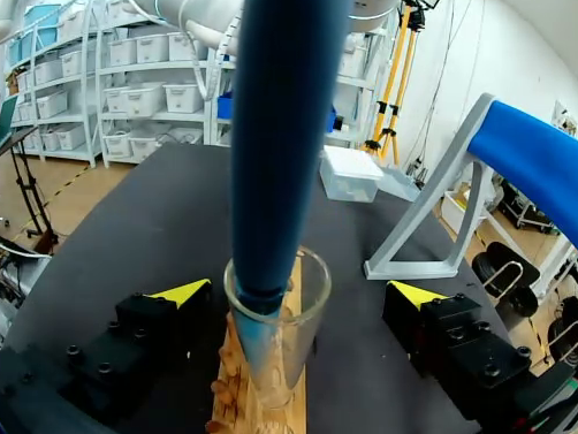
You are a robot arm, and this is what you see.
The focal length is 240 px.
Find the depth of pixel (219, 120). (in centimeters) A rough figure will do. Roughly 162 centimeters.
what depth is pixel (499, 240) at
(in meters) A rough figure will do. It's about 1.76 meters away.
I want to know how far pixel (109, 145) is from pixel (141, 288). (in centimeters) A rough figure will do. That's roughly 221 centimeters.
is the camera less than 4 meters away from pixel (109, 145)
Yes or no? Yes.
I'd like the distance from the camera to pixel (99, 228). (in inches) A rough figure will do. It's about 12 inches away.
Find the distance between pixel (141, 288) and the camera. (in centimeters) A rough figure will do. Roughly 25 centimeters from the viewpoint.
